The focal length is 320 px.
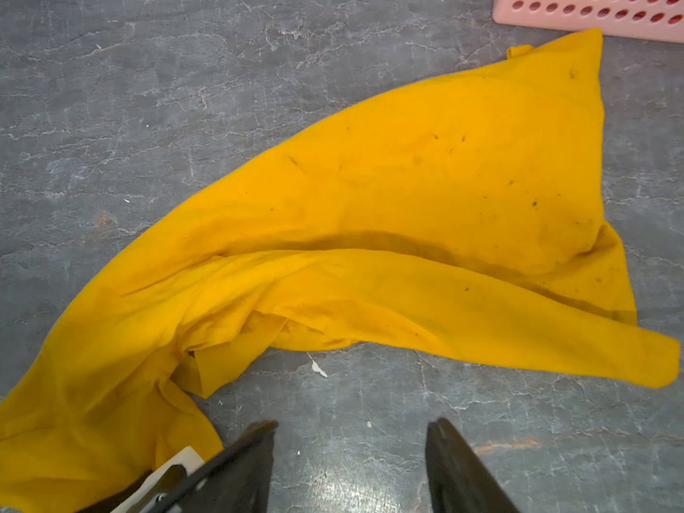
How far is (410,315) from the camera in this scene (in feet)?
0.729

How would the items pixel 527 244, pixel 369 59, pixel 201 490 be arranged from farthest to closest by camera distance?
1. pixel 369 59
2. pixel 527 244
3. pixel 201 490

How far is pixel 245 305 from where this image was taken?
23.9 cm

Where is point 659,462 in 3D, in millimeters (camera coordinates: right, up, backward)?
(233, -140, -228)

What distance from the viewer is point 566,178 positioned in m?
0.252

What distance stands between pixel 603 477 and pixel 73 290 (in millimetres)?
449

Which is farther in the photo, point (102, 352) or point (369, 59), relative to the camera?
point (369, 59)

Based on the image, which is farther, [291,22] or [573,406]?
[291,22]

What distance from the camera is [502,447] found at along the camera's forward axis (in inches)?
9.39

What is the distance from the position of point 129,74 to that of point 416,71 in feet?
0.944

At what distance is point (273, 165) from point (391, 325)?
15.0 cm

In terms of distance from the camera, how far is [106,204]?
0.302 meters

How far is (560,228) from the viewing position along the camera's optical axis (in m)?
0.249

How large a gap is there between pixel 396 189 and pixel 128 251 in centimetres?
21.6

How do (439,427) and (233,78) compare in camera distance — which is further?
(233,78)

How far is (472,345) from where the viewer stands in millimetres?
219

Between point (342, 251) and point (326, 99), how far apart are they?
0.158 metres

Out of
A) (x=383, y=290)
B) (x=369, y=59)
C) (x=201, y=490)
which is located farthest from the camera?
(x=369, y=59)

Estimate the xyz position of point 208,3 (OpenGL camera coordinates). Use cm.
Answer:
(-13.9, 24.7, -33.5)

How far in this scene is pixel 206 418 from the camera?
9.76 inches

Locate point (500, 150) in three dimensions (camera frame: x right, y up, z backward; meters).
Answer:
(0.131, 0.081, -0.258)

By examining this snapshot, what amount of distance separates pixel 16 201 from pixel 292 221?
0.273 m

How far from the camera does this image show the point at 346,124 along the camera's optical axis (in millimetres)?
260
